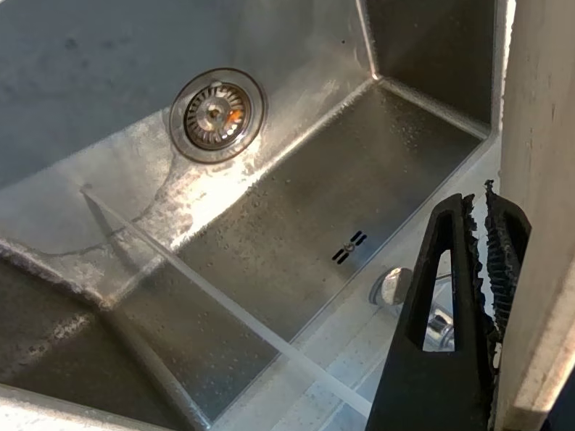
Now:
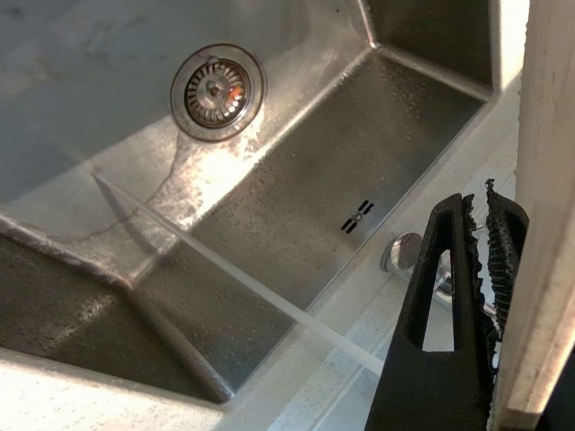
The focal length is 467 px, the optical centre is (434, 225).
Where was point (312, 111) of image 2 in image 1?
[310, 138]
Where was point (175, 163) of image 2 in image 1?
[168, 183]
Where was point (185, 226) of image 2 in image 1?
[172, 247]
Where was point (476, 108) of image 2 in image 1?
[473, 146]
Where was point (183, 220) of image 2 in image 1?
[171, 241]
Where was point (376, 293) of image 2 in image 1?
[363, 326]
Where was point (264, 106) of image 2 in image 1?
[262, 131]
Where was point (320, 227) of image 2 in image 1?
[310, 256]
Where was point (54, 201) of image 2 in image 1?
[39, 216]
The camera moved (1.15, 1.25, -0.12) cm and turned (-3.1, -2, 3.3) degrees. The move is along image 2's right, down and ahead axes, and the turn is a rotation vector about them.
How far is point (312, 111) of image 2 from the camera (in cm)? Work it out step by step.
In image 1: (310, 138)
Lens distortion: small
Corrected for the turn = (310, 138) rotated by (3.1, 2, -3.3) degrees = (320, 119)
Disparity in x = 320 − 312 = 8 px, too small to triangulate
Estimated depth ≈ 64.8 cm
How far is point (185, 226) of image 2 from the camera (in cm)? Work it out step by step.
In image 1: (172, 247)
Lens distortion: small
Corrected for the turn = (172, 247) rotated by (3.1, 2, -3.3) degrees = (194, 236)
Disparity in y = 236 − 226 = 10 px
Pixels from centre = 236 − 225 = 11 px
Depth = (focal length × move down − pixels from centre × move ahead) ÷ disparity = (467 × 1.25 − 11 × (-0.12)) ÷ 10 = (583.75 − (-1.32)) ÷ 10 = 585.07 ÷ 10 = 58.5 cm
